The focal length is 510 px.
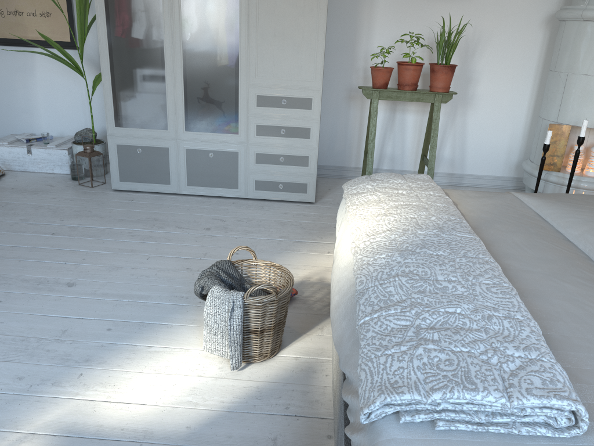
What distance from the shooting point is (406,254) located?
139 centimetres

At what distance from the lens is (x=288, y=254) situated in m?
2.80

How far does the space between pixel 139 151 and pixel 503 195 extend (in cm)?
241

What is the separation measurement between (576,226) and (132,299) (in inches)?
70.0

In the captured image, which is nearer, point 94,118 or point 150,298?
point 150,298

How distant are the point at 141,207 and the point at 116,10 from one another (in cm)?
345

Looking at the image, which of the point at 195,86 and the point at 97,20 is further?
the point at 195,86

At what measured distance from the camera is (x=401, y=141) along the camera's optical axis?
13.5 feet

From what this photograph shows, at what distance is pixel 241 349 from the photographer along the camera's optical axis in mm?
1812

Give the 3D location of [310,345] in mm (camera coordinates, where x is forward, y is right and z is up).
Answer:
(2008, 53, -442)

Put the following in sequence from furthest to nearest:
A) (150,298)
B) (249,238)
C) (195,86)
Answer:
(195,86), (249,238), (150,298)

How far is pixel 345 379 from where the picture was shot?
1.34 metres

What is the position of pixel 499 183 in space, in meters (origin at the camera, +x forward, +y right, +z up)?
(4.16, 1.64, 0.39)

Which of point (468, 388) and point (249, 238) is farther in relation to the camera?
point (249, 238)

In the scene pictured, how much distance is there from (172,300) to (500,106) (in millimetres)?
3004

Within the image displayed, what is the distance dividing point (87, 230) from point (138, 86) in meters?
3.37

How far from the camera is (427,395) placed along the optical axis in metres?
0.90

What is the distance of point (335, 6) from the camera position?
3.78 meters

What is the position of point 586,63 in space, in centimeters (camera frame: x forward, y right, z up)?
(321, 181, 105)

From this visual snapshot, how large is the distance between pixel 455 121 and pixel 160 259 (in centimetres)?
259

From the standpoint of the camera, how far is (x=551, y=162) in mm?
3469

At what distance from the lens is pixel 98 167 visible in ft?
12.1

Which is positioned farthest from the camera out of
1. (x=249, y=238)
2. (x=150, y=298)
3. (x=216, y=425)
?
(x=249, y=238)
